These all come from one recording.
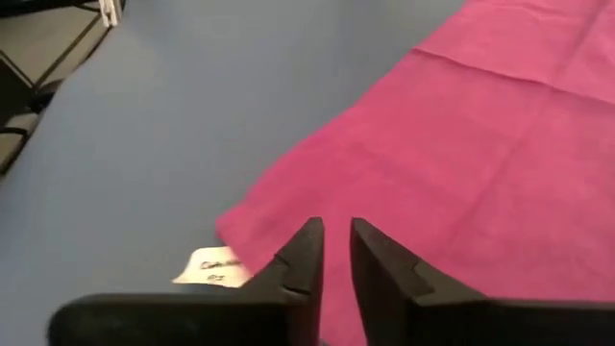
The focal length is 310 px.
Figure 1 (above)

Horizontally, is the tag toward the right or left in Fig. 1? Left
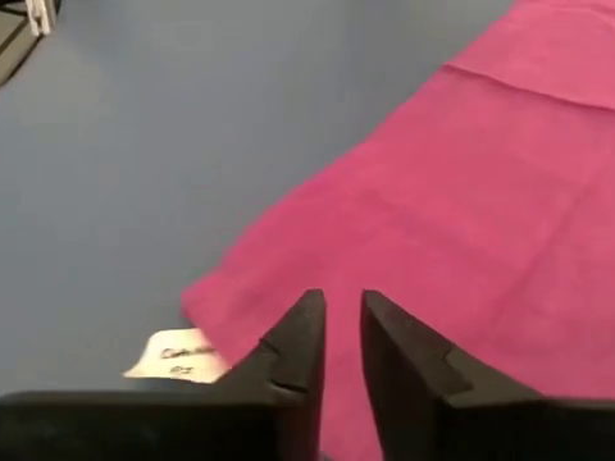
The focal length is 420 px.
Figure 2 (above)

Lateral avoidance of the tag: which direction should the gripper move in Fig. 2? Right
